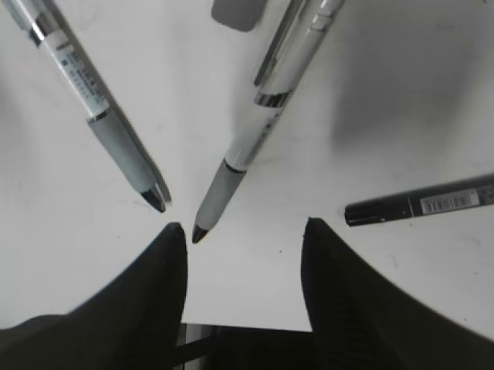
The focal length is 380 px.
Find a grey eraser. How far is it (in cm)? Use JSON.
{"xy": [238, 11], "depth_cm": 12.0}
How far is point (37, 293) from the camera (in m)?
0.24
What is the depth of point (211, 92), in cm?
14.6
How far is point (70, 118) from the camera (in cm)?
16.1
